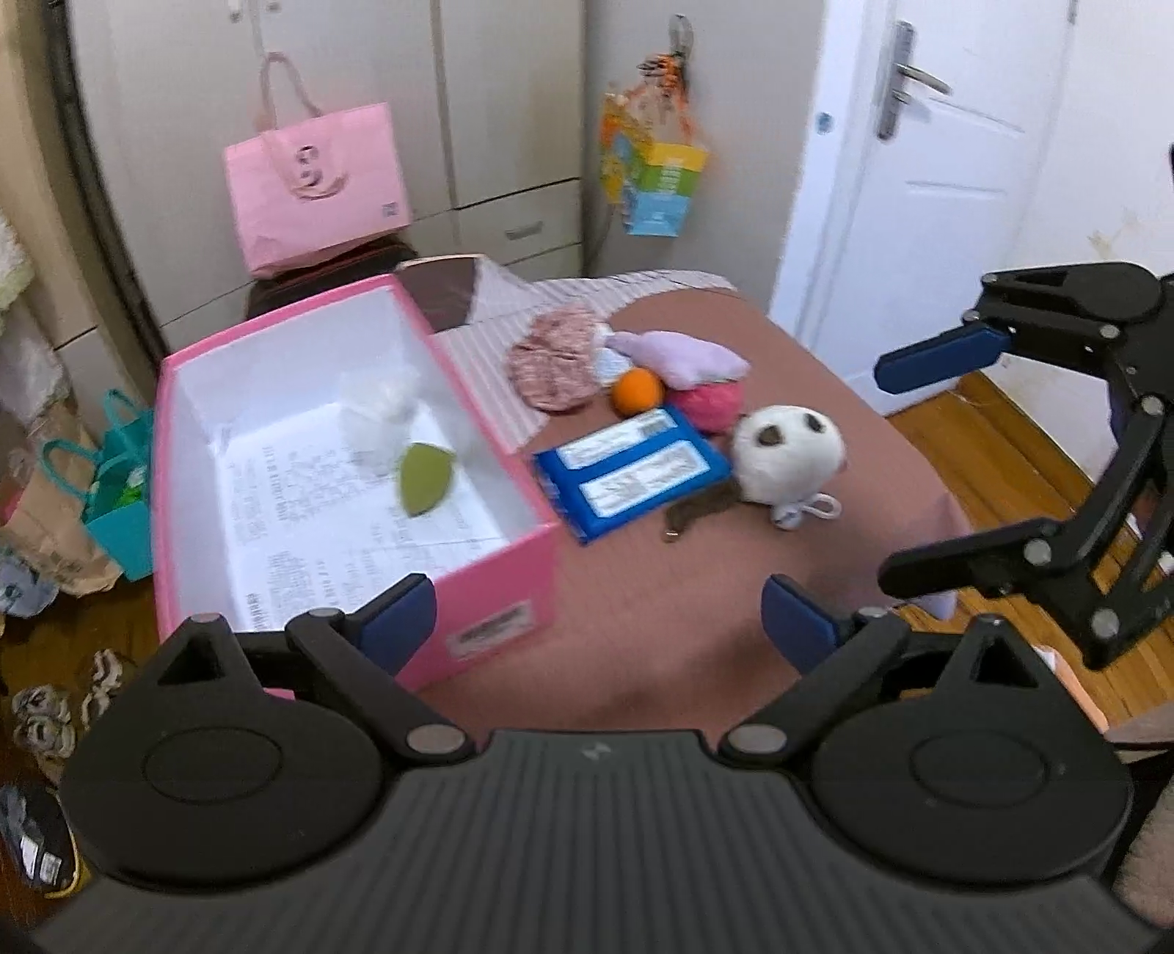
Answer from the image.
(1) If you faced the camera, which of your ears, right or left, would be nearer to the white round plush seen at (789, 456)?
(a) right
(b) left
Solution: b
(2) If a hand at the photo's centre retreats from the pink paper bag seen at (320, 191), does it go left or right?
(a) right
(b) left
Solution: a
